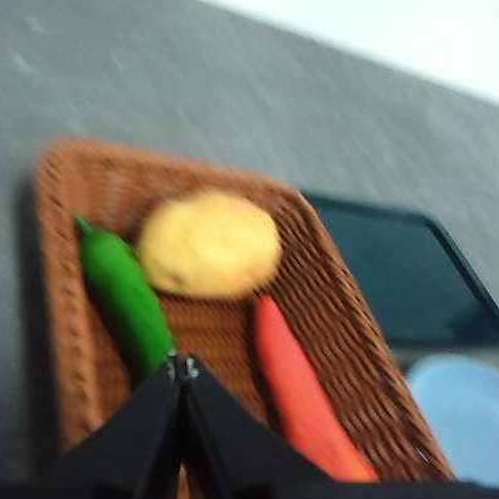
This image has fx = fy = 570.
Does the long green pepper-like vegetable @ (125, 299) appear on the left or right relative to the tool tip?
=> left
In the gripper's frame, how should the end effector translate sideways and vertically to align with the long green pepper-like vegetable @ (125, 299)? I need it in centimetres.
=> 3.0 centimetres to the left and 5.4 centimetres down
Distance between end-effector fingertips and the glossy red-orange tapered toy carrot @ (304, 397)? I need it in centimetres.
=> 19.6 centimetres
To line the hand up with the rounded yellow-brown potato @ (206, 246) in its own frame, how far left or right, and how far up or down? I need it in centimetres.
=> 1.4 centimetres to the right and 3.4 centimetres down
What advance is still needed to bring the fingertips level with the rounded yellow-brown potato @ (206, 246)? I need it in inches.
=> 7.3 inches
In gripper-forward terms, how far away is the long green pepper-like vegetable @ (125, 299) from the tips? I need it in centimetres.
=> 16.0 centimetres
